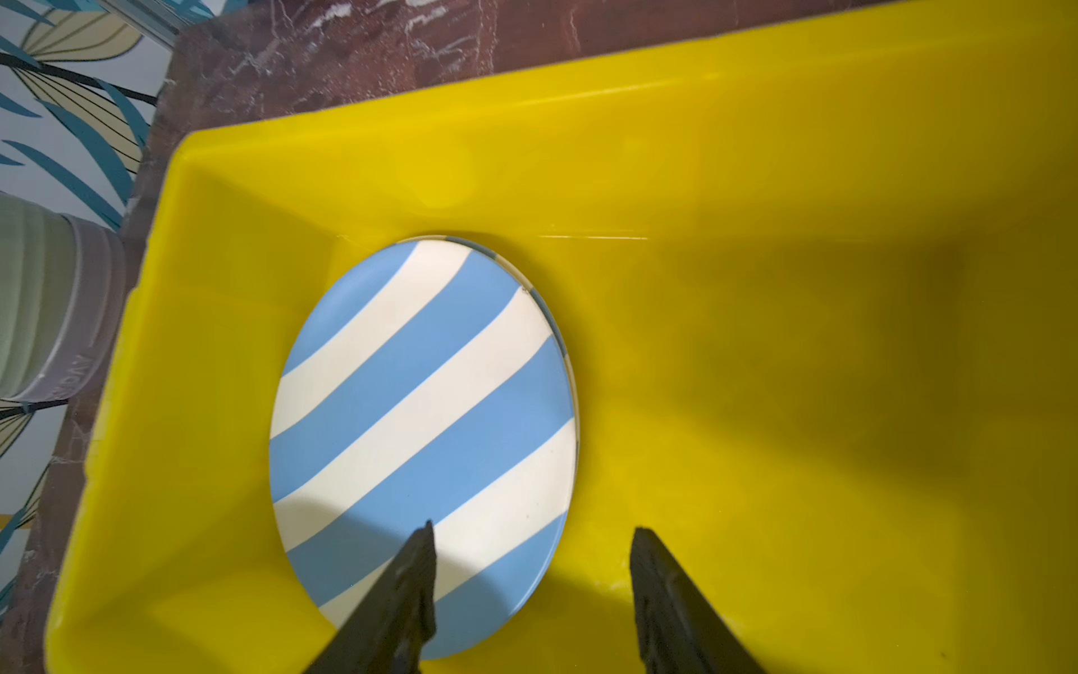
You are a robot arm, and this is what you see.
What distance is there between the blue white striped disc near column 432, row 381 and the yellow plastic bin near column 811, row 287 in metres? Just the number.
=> 0.184
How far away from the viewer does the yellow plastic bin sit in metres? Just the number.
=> 0.157
